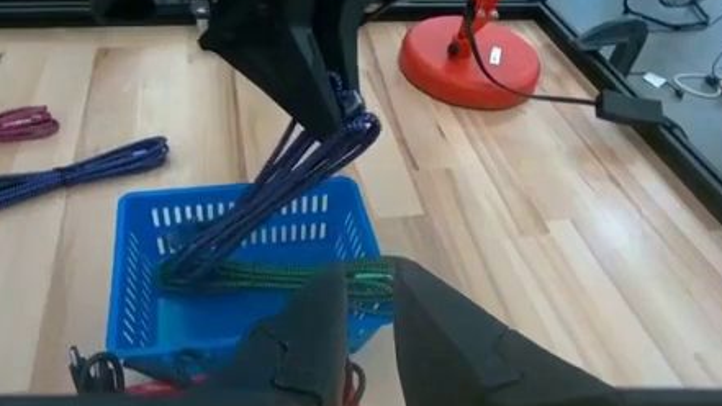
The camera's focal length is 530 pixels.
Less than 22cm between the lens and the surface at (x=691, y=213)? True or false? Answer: False.
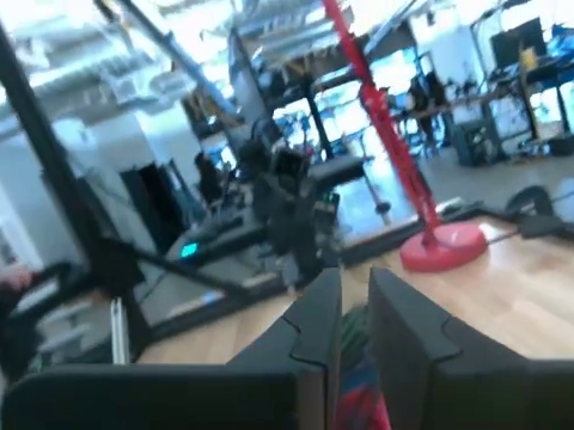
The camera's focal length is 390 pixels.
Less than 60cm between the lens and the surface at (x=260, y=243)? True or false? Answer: False.
